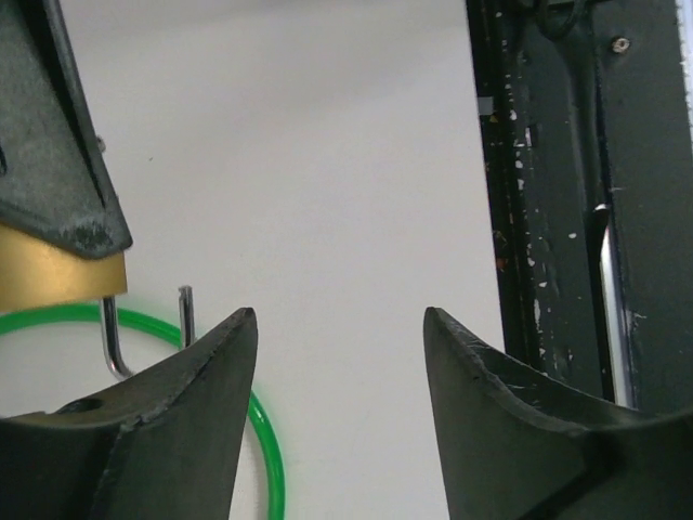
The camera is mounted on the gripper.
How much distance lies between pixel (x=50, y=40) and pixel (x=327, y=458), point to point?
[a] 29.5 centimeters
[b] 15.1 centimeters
a
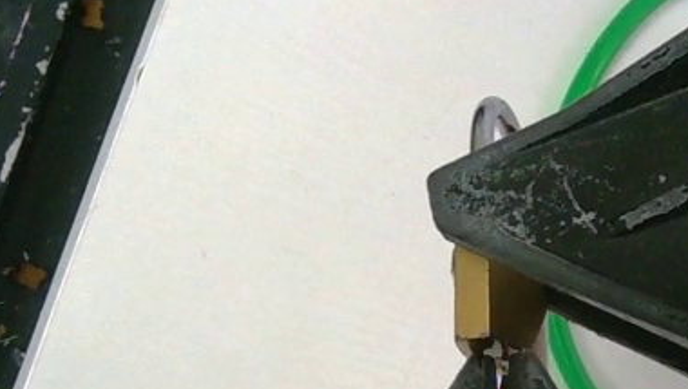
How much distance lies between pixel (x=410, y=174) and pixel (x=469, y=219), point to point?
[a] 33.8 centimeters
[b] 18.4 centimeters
b
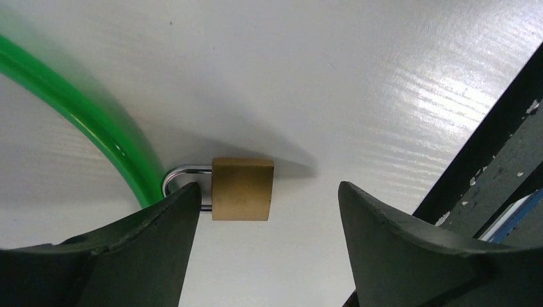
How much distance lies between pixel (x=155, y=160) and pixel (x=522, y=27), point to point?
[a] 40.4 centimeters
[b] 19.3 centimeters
b
